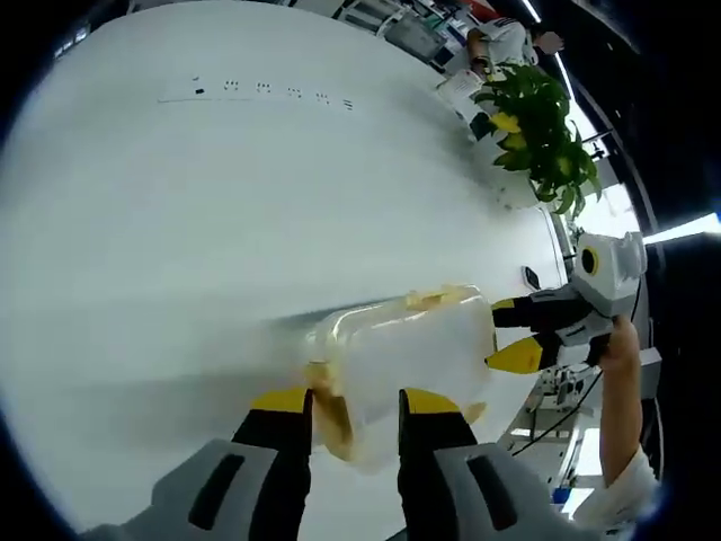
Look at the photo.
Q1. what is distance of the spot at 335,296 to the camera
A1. approximately 20.3 cm

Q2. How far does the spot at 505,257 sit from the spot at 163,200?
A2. approximately 55.8 cm

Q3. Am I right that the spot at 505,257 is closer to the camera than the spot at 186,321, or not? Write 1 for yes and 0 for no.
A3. 0

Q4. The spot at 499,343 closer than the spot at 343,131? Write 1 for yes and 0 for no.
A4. 0

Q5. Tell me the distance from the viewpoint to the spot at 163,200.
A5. approximately 13.6 cm

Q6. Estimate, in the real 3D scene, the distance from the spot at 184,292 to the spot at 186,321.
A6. approximately 2.1 cm

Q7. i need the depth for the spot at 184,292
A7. approximately 13.8 cm

